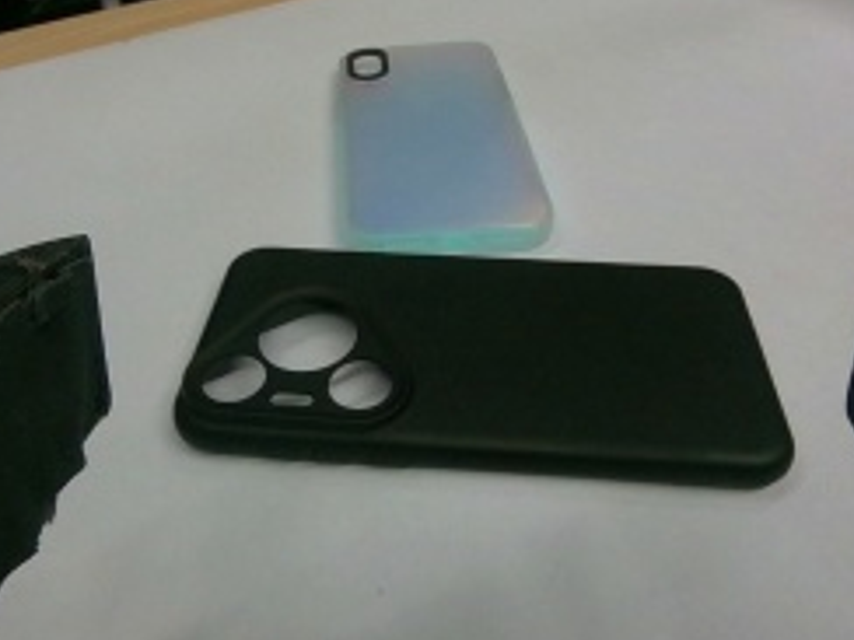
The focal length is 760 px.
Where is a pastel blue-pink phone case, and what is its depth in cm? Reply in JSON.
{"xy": [435, 145], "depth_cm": 30.6}
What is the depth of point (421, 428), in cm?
19.8
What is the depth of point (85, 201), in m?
0.294
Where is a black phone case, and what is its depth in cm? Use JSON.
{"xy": [488, 361], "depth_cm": 21.5}
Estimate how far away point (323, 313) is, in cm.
23.7
